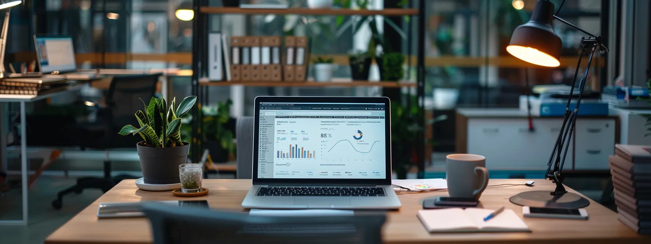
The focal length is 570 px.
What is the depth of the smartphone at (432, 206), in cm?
145.5
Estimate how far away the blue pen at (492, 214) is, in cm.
135.6
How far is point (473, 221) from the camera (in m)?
1.306
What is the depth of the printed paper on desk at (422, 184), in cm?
175.5
